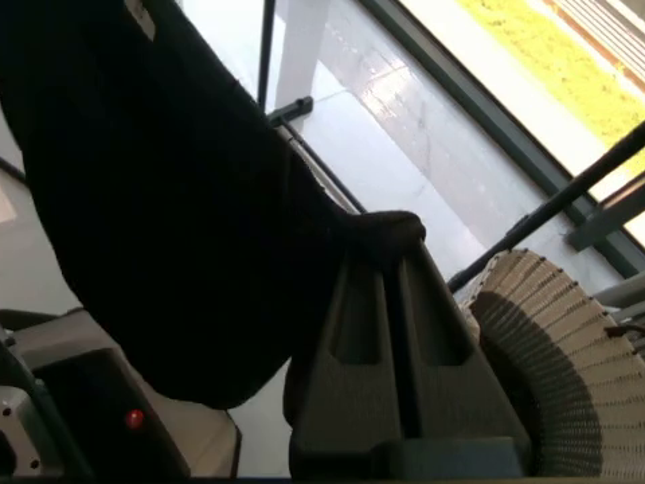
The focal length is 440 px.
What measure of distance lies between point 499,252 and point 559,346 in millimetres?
237

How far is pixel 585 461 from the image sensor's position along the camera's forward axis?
0.770 meters

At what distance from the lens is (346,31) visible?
1.546 meters

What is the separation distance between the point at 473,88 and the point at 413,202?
47.9 centimetres

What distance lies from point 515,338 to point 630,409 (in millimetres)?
242

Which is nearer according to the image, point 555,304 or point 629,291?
point 555,304

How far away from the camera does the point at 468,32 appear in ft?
4.850

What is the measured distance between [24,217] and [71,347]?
0.464 metres

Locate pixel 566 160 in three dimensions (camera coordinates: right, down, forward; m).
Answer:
(0.792, -0.263, 1.358)

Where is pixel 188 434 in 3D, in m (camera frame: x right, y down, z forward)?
(-0.212, 0.308, 0.701)

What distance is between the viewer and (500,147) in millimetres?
1464

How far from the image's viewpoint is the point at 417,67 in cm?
155.6

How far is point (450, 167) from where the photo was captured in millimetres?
1395

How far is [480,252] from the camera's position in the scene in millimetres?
1278

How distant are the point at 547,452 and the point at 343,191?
81.5 cm

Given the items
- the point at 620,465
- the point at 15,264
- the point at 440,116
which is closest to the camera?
the point at 620,465

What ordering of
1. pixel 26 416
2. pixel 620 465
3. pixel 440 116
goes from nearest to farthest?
1. pixel 26 416
2. pixel 620 465
3. pixel 440 116

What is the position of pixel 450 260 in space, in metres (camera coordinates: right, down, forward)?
(0.378, 0.053, 1.250)

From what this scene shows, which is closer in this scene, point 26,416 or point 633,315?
point 26,416

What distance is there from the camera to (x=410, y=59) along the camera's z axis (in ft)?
5.139

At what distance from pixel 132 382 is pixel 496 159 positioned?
1266 millimetres

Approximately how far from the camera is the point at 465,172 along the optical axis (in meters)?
1.396
